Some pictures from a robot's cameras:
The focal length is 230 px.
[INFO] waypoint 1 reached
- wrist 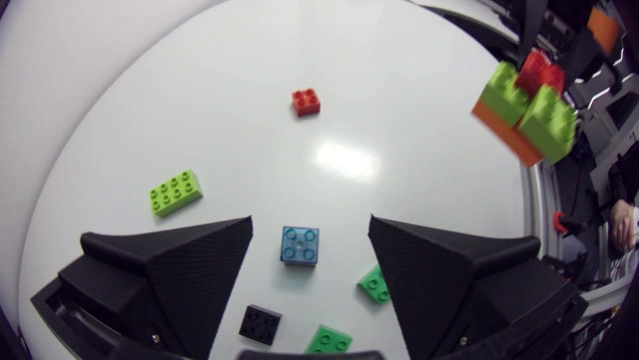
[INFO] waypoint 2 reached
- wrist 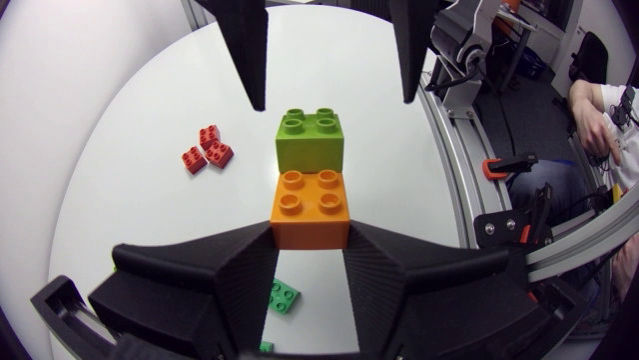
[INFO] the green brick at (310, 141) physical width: 0.031 m
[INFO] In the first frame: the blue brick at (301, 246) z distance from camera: 0.181 m
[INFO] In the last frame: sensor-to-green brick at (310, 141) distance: 0.103 m
